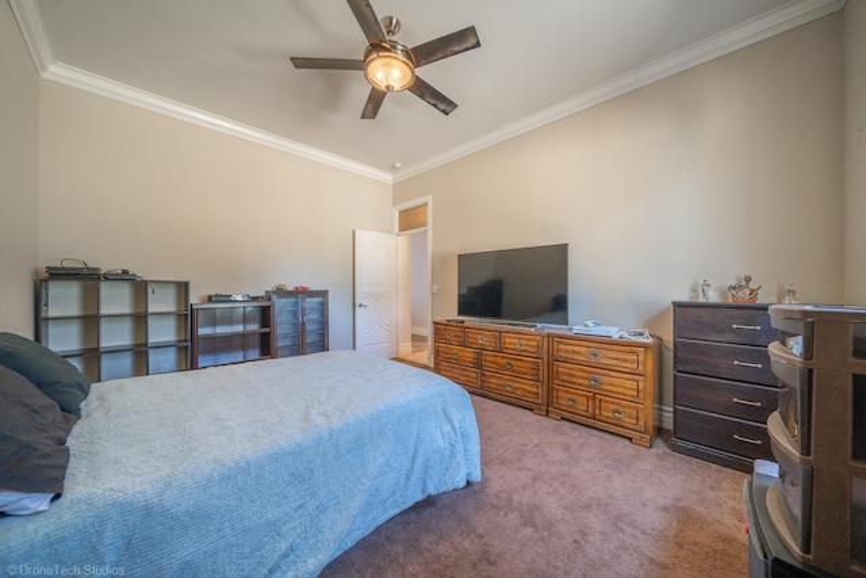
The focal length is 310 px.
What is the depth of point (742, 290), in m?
2.146
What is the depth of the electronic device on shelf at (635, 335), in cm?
243.3
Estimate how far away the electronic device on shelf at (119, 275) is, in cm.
270.9
